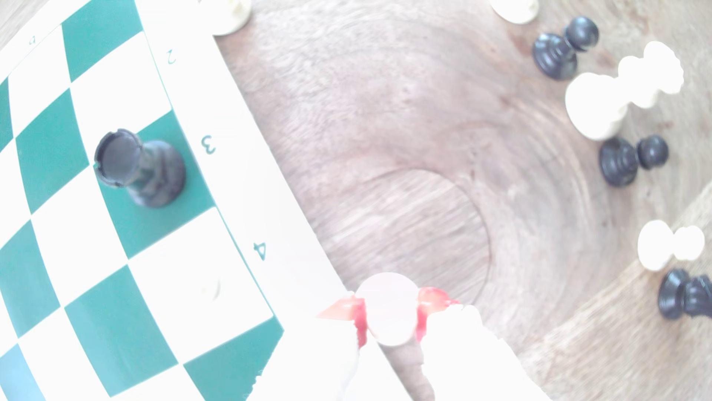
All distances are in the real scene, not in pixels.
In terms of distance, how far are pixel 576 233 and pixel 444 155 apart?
0.05 meters

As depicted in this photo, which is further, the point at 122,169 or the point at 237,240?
the point at 237,240

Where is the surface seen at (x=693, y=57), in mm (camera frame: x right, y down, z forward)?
(164, -79, 163)

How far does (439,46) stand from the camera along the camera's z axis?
5.78 inches

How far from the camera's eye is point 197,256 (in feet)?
0.43

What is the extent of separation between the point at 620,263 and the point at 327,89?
121 millimetres

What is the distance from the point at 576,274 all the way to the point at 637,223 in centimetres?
3.5

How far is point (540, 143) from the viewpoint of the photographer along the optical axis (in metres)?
0.15

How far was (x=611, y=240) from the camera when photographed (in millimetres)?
146

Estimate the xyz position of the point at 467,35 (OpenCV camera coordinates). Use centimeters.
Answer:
(3.3, -6.1, 14.8)

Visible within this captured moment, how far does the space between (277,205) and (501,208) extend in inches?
2.75

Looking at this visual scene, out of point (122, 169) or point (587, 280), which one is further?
point (587, 280)

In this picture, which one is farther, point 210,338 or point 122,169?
point 210,338

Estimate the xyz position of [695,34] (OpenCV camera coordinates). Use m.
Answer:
(0.176, -0.096, 0.166)

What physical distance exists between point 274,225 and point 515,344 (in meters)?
0.09

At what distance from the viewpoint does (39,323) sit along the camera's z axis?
0.12 m

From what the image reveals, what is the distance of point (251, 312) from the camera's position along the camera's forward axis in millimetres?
132

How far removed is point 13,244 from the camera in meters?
0.12

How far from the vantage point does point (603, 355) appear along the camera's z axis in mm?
142

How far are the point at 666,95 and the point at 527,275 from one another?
0.11 m

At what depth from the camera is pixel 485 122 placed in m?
0.14
